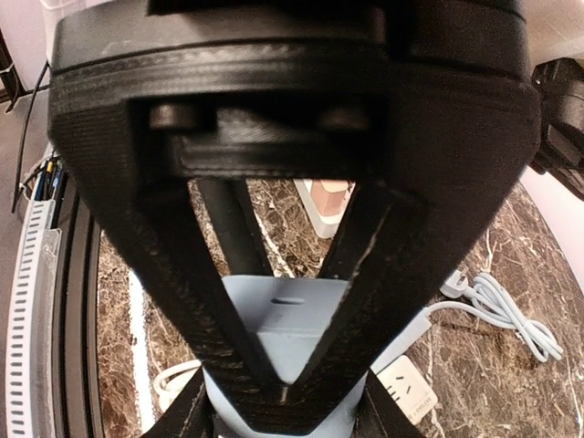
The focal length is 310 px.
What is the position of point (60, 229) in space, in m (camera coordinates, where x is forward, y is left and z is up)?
(0.335, 0.288, -0.013)

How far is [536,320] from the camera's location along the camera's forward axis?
32.5 centimetres

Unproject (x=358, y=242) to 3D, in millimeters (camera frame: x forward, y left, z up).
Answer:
(97, -24, -7)

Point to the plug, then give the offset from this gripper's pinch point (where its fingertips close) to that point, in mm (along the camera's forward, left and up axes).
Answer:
[454, 285], offset (232, -202, -25)

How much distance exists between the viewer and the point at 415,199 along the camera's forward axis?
0.036 m

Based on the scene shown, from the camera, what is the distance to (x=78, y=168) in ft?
0.120

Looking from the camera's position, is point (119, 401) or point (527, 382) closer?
point (119, 401)

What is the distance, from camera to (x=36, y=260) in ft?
1.000

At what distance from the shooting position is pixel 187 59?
0.031 meters

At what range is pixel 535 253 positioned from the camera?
1.279 ft

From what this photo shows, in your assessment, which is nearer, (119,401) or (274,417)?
(274,417)

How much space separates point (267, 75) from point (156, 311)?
0.318 m

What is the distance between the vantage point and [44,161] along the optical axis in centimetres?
39.5

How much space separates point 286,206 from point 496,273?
0.310 metres

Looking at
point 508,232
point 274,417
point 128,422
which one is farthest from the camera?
point 508,232

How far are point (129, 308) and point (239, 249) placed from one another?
10.64 inches

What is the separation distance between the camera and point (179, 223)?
1.83 inches
